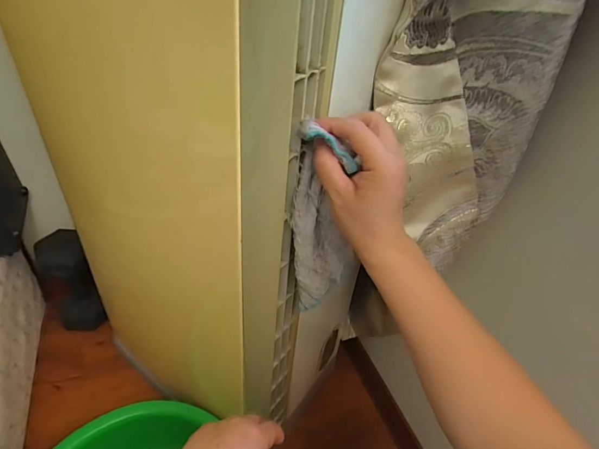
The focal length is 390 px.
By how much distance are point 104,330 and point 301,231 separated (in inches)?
33.16

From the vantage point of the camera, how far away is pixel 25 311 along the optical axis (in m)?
0.859

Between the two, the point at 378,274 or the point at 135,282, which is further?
the point at 135,282

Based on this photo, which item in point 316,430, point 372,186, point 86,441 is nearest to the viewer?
point 372,186

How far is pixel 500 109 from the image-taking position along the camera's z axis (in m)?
0.364

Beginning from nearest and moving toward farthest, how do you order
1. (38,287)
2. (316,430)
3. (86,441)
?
(86,441) < (316,430) < (38,287)

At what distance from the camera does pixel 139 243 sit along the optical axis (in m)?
0.715

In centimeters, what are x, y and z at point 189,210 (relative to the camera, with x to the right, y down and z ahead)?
(-20.2, -2.7, 71.2)

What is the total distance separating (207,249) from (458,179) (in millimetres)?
471

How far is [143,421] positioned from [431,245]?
573 mm

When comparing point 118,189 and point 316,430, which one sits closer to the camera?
point 118,189

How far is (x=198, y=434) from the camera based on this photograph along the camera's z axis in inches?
14.25

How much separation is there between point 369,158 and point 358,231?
0.060 meters

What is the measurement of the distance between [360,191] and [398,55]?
18.4 centimetres

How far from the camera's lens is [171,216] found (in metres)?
0.711

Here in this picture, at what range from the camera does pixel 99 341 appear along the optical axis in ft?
3.191

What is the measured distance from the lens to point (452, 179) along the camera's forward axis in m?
0.412

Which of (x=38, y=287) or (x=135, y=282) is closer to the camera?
(x=135, y=282)

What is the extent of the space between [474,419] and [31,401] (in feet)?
3.069

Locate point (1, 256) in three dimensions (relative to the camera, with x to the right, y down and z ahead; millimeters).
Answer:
(-571, 61, 740)

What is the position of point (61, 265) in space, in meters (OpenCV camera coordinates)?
(-0.542, 0.094, 0.880)

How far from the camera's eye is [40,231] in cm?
92.4

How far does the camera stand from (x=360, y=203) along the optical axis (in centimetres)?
31.1
